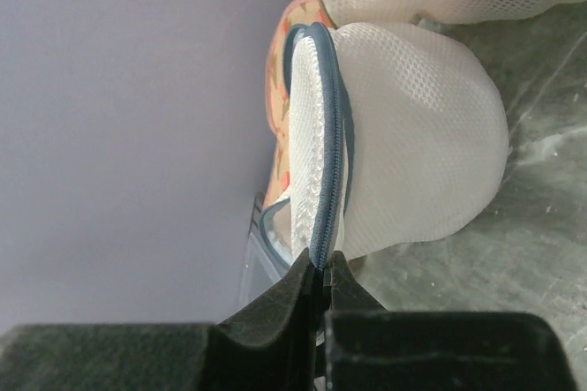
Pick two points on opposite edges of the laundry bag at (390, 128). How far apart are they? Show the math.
Actual size ≈ 12.7 cm
Endpoints: (374, 251), (405, 24)
Size in pixels = √((405 - 374)² + (251 - 24)²) = 229 px
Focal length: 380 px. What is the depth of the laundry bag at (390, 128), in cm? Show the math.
Distance from the camera = focal length × actual size / size in pixels = 380 × 12.7 / 229 = 21.1 cm
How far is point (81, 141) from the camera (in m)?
0.48
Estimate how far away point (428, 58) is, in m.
0.20
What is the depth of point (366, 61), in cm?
18.7
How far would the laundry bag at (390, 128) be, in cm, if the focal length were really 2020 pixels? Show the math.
Distance from the camera = focal length × actual size / size in pixels = 2020 × 12.7 / 229 = 112.0 cm
